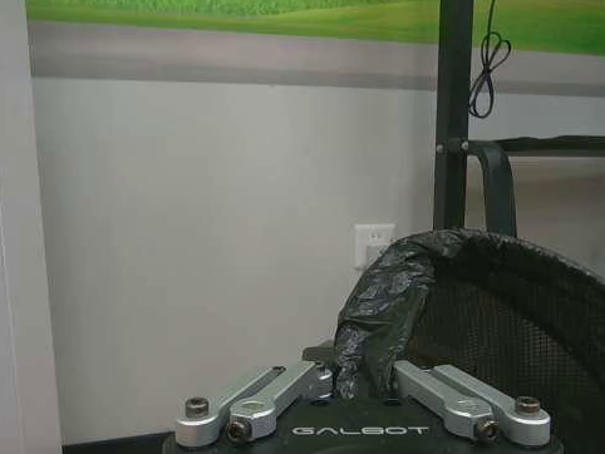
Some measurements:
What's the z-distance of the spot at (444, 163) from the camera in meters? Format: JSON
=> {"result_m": 0.830}
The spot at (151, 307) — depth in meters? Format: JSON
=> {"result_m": 0.882}
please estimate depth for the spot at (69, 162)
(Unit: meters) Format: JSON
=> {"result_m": 0.824}
